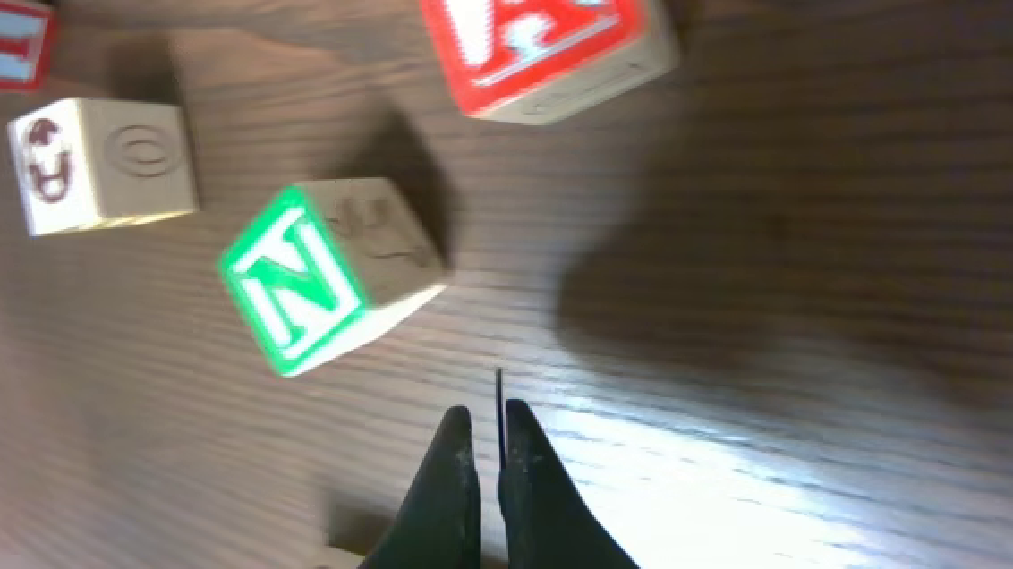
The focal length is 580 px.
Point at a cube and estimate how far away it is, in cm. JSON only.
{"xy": [330, 265], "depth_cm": 10.6}
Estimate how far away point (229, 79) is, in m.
0.153
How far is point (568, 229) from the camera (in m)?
0.116
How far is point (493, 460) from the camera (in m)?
0.074
